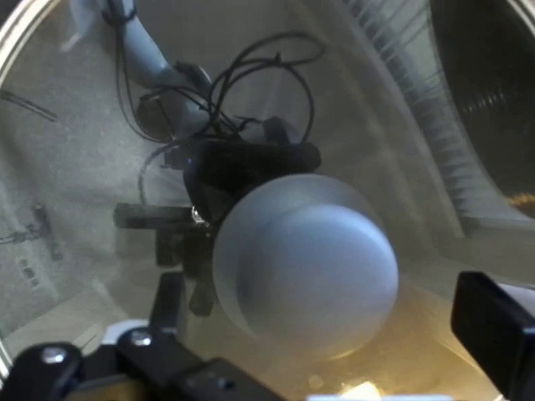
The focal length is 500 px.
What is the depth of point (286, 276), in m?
0.15
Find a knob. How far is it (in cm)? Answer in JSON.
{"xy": [317, 273], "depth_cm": 14.9}
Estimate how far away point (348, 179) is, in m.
0.20
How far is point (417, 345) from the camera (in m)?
0.23
